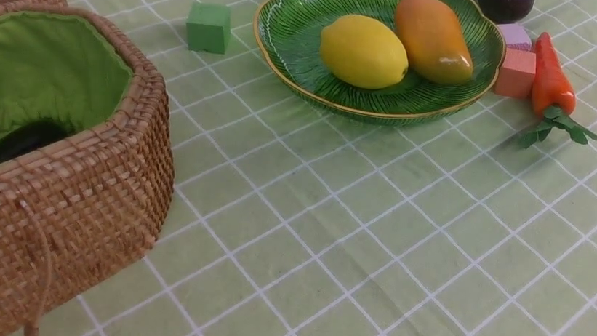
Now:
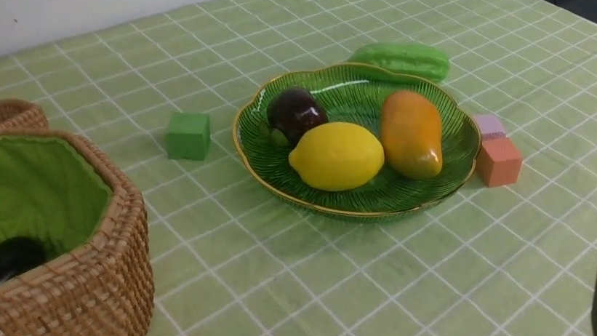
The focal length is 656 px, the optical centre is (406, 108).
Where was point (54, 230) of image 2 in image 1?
[74, 111]
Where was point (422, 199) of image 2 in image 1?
[443, 105]
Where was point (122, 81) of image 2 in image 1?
out of view
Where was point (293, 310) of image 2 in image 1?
[310, 204]
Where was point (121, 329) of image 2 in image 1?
[141, 209]
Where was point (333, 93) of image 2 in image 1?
out of view
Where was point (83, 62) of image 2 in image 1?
out of view
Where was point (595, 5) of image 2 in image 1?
out of view
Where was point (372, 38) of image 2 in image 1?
out of view
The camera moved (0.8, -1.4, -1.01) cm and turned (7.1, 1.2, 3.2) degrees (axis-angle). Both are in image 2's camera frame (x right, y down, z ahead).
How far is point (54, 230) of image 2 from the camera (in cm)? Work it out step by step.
Same point in image 1: (74, 111)
Lens distortion: small
Corrected for the turn = (74, 111) rotated by (-7.1, -1.2, -3.2) degrees = (56, 213)
Parallax in y = 213 − 230 = -17 px
Pixels from centre = 213 − 108 = 105 px
Depth = (focal length × move down − pixels from centre × move ahead) ÷ parallax = (656 × (-1.4) − 105 × (-1.01)) ÷ (-17) = (-918.4 − (-106.05)) ÷ (-17) = -812.35 ÷ (-17) = 47.8 cm
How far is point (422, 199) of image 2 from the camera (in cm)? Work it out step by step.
Same point in image 1: (443, 105)
Lens distortion: small
Corrected for the turn = (443, 105) rotated by (-7.1, -1.2, -3.2) degrees = (431, 185)
Parallax in y = 185 − 199 = -14 px
Pixels from centre = 185 − 108 = 77 px
Depth = (focal length × move down − pixels from centre × move ahead) ÷ parallax = (656 × (-1.4) − 77 × (-1.01)) ÷ (-14) = (-918.4 − (-77.77)) ÷ (-14) = -840.63 ÷ (-14) = 60.0 cm
